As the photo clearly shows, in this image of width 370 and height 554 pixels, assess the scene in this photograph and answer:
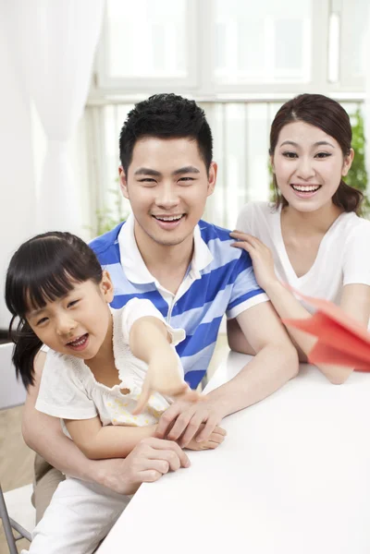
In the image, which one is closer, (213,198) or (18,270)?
(18,270)

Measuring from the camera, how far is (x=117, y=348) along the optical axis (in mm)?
1040

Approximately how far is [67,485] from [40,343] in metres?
0.26

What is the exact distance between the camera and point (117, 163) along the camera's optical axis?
164 inches

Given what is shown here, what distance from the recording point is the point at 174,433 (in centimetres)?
98

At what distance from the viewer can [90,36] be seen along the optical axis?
3.39m

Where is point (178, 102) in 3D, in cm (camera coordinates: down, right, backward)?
(-37, -1, -132)

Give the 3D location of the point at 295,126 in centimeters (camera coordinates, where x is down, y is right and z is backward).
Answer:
(-36, 26, -148)

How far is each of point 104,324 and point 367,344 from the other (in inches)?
25.5

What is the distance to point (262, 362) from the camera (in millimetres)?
1240

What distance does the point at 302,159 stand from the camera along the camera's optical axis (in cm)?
149

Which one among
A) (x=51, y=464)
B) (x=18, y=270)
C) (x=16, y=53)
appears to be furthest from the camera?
(x=16, y=53)

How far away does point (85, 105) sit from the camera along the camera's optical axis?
4.04m

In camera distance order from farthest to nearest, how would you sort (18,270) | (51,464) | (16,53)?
(16,53) > (51,464) > (18,270)

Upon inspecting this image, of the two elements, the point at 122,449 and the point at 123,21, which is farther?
the point at 123,21

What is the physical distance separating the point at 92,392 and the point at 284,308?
0.50 m

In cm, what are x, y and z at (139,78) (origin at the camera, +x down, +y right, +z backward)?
(-128, -29, -398)

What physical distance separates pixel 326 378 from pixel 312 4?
3.11 metres

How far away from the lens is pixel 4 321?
358 centimetres

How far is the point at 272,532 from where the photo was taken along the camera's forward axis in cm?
76

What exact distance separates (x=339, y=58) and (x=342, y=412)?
321cm

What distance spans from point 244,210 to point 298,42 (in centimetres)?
257

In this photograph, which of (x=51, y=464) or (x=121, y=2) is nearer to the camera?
(x=51, y=464)
